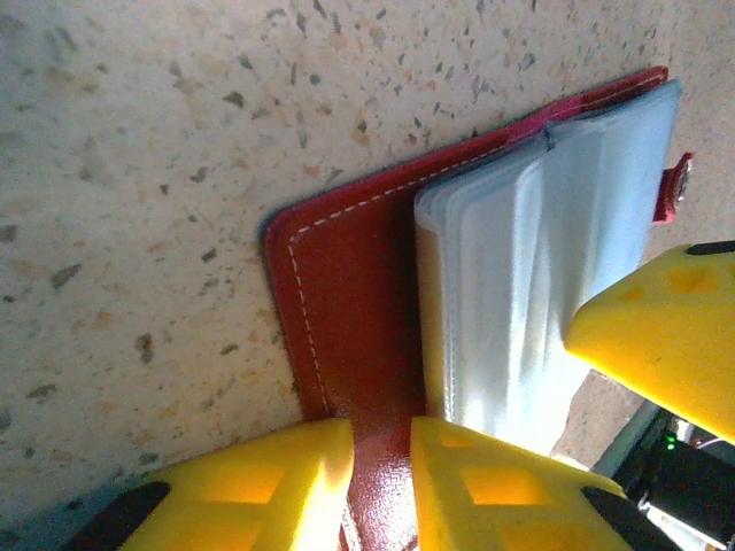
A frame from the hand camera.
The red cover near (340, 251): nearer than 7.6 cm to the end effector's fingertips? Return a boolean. true
